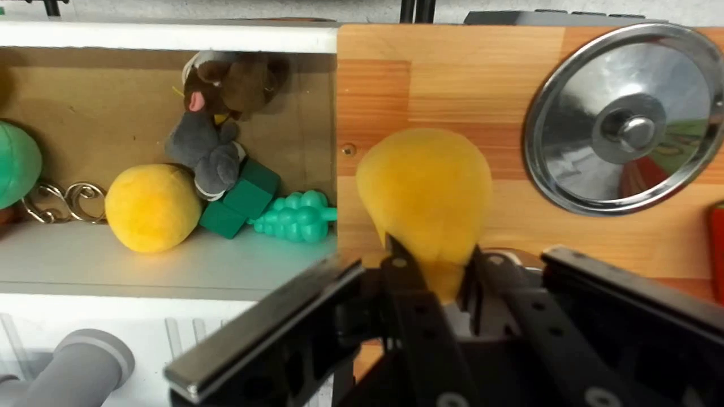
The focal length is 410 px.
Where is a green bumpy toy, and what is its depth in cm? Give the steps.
Location: (297, 218)
Opposite edges: (291, 240), (294, 192)
Apparent size = sqrt((294 - 291)^2 + (240 - 192)^2) = 48 px
Actual size: about 3.8 cm
Distance from the camera = focal length * actual size / apparent size = 410 * 3.8 / 48 = 32.5 cm
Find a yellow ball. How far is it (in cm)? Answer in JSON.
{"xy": [153, 208], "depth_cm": 29.1}
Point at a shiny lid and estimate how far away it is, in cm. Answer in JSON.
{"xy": [628, 121], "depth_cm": 19.6}
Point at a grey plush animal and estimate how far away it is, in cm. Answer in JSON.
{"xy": [198, 141], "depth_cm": 30.1}
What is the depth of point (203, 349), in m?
0.087
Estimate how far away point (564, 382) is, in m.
0.070
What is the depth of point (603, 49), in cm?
19.0
